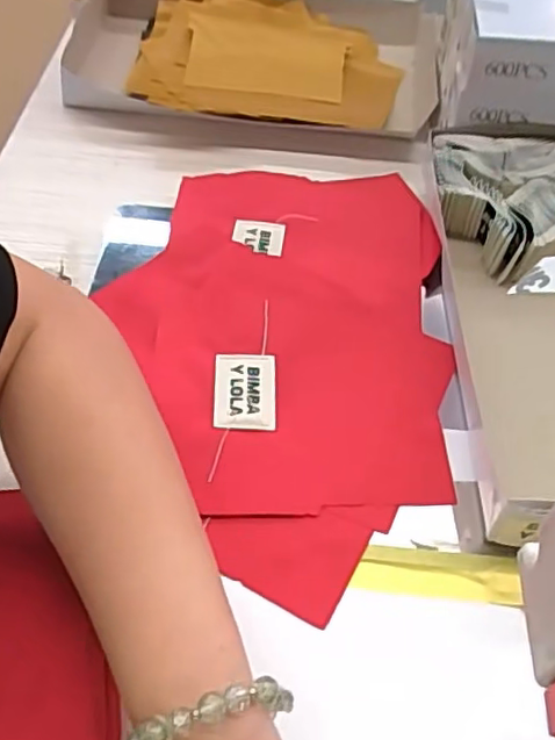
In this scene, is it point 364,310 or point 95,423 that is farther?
point 364,310

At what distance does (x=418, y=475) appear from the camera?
0.386 meters

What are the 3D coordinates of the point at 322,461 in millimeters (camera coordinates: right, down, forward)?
(25, 51, 386)

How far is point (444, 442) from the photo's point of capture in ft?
1.322

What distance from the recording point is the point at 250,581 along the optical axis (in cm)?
34.2

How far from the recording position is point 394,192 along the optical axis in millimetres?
555

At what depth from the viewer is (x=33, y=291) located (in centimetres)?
29.3

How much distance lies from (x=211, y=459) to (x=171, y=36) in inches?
18.56

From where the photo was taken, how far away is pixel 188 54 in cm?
63.8

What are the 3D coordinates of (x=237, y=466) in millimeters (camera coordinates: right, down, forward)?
(-22, 53, 379)

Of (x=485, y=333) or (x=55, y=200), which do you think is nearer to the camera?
(x=485, y=333)

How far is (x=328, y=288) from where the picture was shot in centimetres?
46.5

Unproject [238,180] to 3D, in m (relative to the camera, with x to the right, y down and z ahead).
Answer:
(-0.029, -0.142, 0.526)

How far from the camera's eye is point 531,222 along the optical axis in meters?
0.468

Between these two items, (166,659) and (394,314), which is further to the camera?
(394,314)

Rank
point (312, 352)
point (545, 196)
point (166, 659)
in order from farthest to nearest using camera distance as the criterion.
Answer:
point (545, 196)
point (312, 352)
point (166, 659)

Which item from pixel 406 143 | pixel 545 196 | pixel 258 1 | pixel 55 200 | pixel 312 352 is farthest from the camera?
pixel 258 1

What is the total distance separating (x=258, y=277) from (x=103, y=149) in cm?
21.8

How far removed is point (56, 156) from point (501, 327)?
0.370 m

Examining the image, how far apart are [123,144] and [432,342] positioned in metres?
0.319

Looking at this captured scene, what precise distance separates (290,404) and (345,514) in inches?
2.87

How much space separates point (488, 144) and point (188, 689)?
0.438 m

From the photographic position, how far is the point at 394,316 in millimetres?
458
